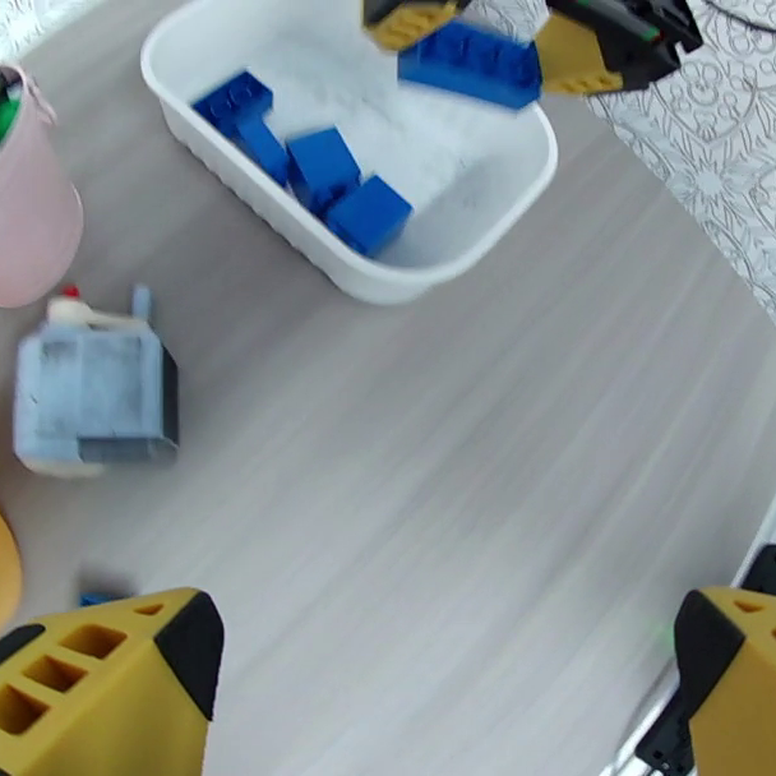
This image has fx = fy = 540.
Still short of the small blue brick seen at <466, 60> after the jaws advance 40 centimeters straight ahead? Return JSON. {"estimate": false}
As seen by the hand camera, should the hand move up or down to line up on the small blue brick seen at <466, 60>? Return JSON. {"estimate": "up"}
